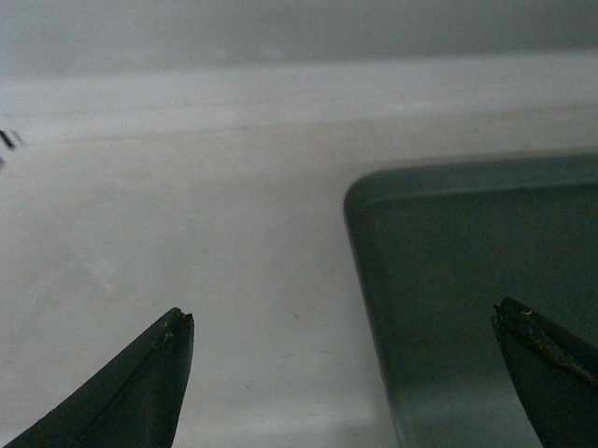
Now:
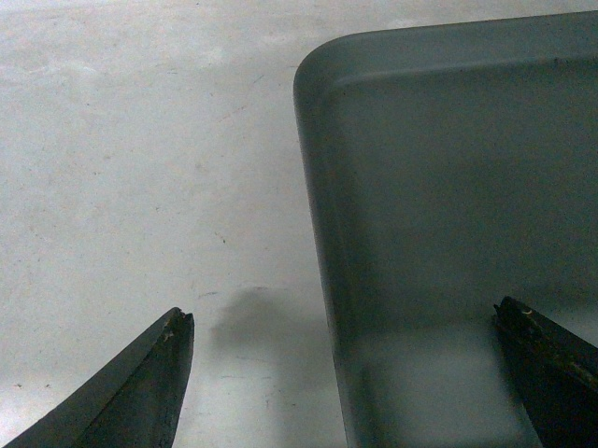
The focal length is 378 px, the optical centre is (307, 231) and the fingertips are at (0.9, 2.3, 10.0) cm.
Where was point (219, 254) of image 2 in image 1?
[293, 326]
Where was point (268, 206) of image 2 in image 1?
[326, 293]
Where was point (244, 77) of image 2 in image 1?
[299, 192]
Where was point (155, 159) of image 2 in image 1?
[240, 254]
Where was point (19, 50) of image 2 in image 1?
[129, 167]
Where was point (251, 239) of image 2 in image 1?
[316, 317]
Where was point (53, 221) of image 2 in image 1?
[171, 299]
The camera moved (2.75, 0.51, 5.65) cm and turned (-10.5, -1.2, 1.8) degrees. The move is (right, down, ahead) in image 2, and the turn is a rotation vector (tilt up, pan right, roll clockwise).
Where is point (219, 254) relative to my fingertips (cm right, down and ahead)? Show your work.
Same point in image 1: (293, 326)
Lens distortion: small
With the camera's turn undone = (293, 326) rotated by (10.5, 1.2, -1.8) degrees = (303, 255)
Disparity in x = 303 - 219 = 84 px
Pixels from centre = 303 - 307 = -4 px
Depth = (focal length * move right - pixels from centre * move ahead) / disparity = (378 * 2.75 - (-4) * 5.65) / 84 = (1039.5 - (-22.6)) / 84 = 1062.1 / 84 = 12.6 cm
Right of the camera = (x - centre x) * depth / focal length = (219 - 307) * 12.6 / 378 = -2.9 cm
Down from the camera = (y - centre y) * depth / focal length = (254 - 231) * 12.6 / 378 = 0.8 cm
From the fingertips = (right, down, depth) - fingertips = (-2.9, 0.8, 12.6) - (0.9, 2.3, 10.0) = (-3.8, -1.5, 2.6) cm
Would closing now pinch that exact spot? no
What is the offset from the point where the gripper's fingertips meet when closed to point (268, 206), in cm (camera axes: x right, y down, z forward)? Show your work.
Same point in image 1: (326, 293)
Lens distortion: small
With the camera's turn undone = (326, 293) rotated by (10.5, 1.2, -1.8) degrees = (335, 222)
Disparity in x = 335 - 268 = 67 px
Pixels from centre = 335 - 307 = 28 px
Depth = (focal length * move right - pixels from centre * move ahead) / disparity = (378 * 2.75 - 28 * 5.65) / 67 = (1039.5 - 158.2) / 67 = 881.3 / 67 = 13.2 cm
Right of the camera = (x - centre x) * depth / focal length = (268 - 307) * 13.2 / 378 = -1.4 cm
Down from the camera = (y - centre y) * depth / focal length = (206 - 231) * 13.2 / 378 = -0.9 cm
From the fingertips = (right, down, depth) - fingertips = (-1.4, -0.9, 13.2) - (0.9, 2.3, 10.0) = (-2.3, -3.2, 3.2) cm
Would closing now pinch that exact spot? no
